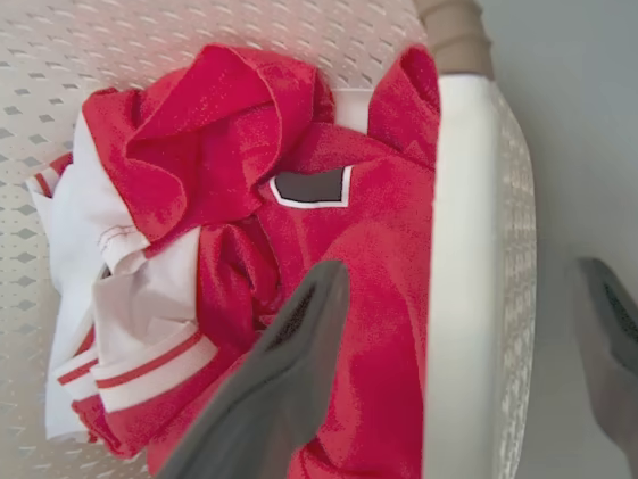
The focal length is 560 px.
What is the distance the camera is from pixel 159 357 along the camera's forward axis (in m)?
0.22

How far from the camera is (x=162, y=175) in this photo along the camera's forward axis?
22.7cm

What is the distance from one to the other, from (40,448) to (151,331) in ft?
0.30

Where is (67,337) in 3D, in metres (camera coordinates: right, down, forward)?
(-0.095, 0.038, 0.241)

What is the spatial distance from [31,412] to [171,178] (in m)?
0.13

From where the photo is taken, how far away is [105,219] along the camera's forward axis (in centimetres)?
23.5

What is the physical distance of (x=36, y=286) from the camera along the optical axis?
27.8 centimetres

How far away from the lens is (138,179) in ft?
0.75

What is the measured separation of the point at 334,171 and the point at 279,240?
0.04m

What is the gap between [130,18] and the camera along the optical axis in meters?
0.22

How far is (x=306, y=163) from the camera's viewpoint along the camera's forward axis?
22.1cm

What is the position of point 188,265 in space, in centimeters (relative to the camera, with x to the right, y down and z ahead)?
(-4.8, 1.0, 22.6)

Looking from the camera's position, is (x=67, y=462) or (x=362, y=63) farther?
(x=67, y=462)

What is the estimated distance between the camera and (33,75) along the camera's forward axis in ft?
0.80

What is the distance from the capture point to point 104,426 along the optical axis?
224 mm

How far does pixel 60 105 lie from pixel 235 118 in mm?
81

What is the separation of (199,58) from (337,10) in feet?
0.18

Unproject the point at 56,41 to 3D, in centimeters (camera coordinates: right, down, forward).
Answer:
(-9.7, -7.5, 23.2)
